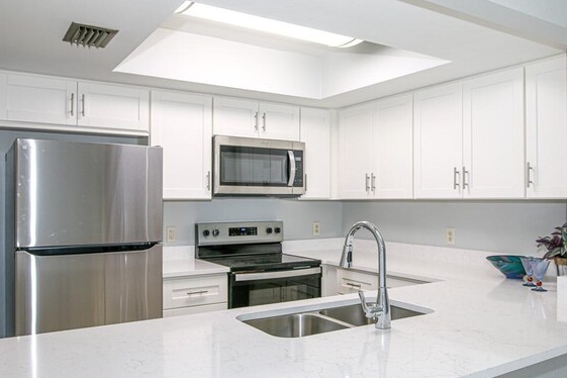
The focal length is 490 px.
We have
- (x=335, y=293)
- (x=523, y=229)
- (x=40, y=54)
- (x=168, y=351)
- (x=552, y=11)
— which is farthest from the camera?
(x=335, y=293)

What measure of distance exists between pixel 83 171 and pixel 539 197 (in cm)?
234

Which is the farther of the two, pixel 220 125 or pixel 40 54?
pixel 220 125

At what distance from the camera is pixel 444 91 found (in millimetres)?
3015

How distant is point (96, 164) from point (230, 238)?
1.34m

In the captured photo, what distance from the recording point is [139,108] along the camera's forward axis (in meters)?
3.09

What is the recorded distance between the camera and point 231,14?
270cm

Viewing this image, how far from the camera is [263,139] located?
11.5 ft

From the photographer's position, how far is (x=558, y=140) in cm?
243

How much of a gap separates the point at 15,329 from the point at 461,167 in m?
2.55

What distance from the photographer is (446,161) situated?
2986 mm

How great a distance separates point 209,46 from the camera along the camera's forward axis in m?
3.10

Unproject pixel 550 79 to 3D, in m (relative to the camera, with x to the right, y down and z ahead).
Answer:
(1.35, -0.55, 2.47)

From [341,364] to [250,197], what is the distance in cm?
246

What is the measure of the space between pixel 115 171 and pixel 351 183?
5.86ft

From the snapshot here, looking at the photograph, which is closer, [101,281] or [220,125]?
[101,281]

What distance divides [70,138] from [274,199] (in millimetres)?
1570

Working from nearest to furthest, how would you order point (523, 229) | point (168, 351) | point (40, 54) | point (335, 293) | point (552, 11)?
1. point (168, 351)
2. point (552, 11)
3. point (40, 54)
4. point (523, 229)
5. point (335, 293)

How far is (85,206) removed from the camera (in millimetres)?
2541

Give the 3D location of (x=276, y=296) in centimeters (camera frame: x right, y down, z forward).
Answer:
(-5, 71, 322)

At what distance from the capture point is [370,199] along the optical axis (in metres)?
3.75

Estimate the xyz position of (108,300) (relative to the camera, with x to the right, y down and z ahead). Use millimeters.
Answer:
(-921, 589, 2607)
